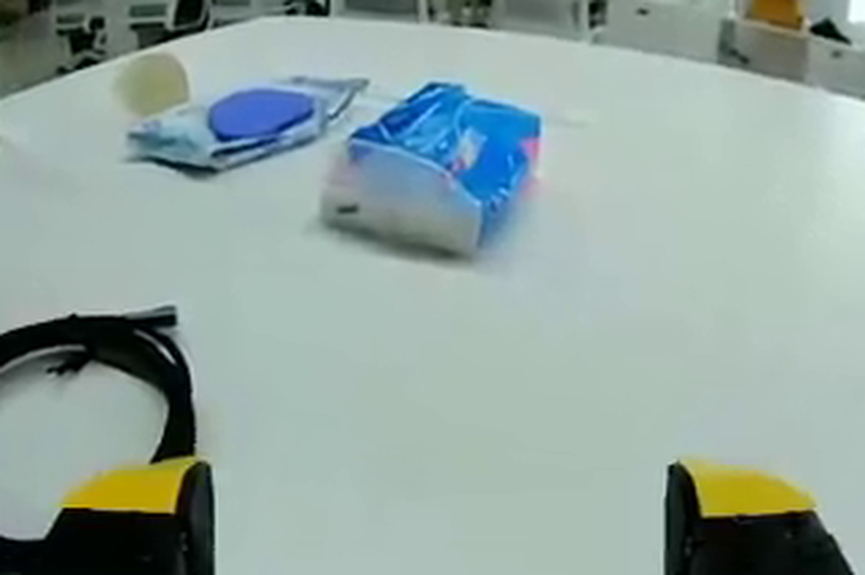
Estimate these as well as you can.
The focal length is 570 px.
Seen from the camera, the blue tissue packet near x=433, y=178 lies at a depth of 30.7 centimeters.
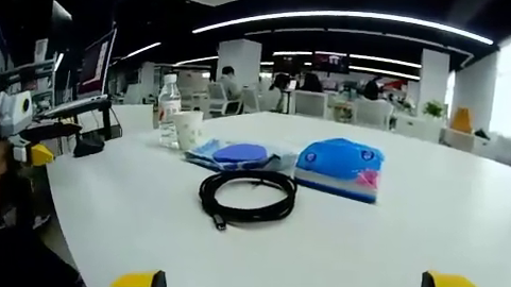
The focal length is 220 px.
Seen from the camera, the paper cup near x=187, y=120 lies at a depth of 45.9 centimeters.
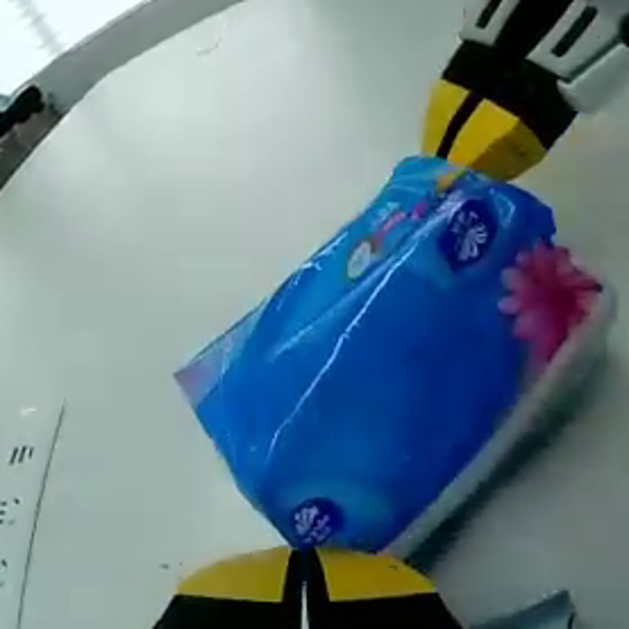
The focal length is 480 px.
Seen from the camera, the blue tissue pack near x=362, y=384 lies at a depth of 11.8 centimeters.
